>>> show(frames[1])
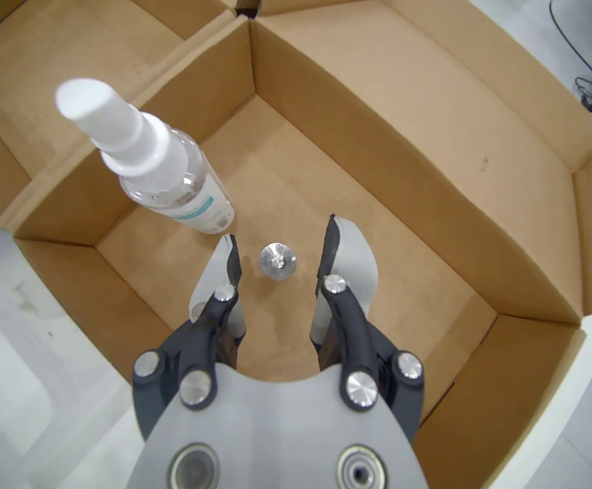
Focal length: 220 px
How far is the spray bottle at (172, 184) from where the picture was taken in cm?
9 centimeters
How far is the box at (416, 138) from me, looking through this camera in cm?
14 centimeters
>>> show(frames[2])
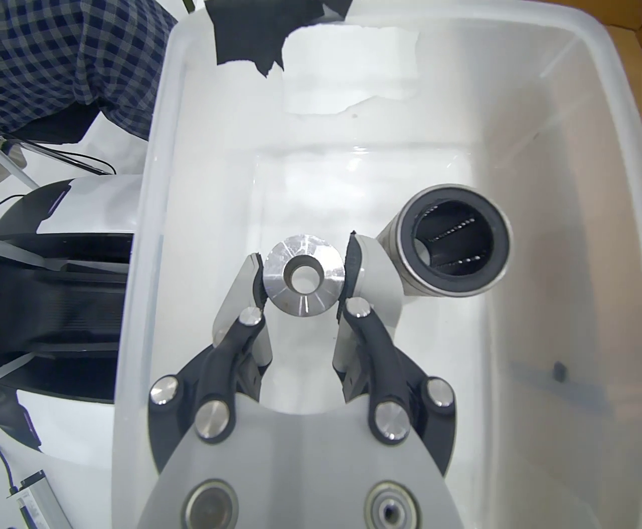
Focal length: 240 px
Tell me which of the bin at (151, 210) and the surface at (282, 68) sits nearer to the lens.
the bin at (151, 210)
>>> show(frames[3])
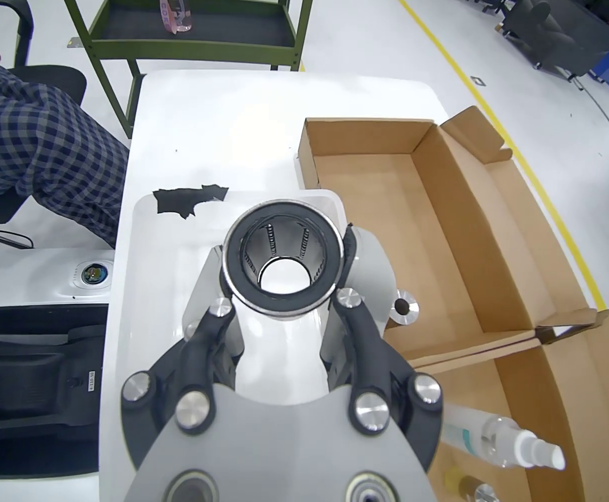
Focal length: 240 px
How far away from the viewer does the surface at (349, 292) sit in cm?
9 centimeters
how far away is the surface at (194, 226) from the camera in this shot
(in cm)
26 centimeters
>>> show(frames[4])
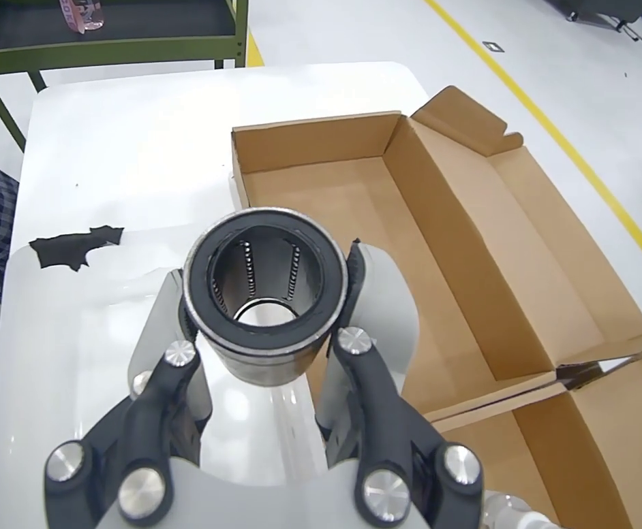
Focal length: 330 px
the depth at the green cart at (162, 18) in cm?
85 centimeters
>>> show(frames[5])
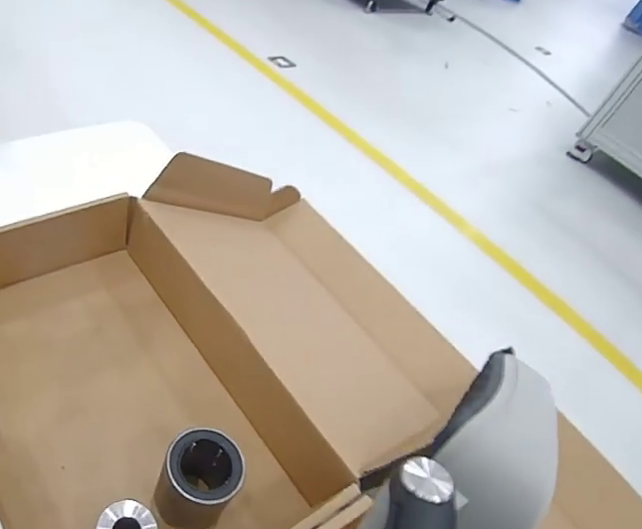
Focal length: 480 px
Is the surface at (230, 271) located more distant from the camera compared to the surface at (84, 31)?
no
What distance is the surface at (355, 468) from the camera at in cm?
32 centimeters
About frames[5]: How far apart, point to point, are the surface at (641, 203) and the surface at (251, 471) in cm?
263 centimeters
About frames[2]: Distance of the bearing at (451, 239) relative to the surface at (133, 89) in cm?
44 centimeters
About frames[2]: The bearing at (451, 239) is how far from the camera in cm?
13 centimeters
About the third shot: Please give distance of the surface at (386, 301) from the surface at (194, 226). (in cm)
23 centimeters
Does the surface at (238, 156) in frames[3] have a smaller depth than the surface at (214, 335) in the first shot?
no
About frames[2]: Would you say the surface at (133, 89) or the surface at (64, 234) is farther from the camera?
the surface at (64, 234)
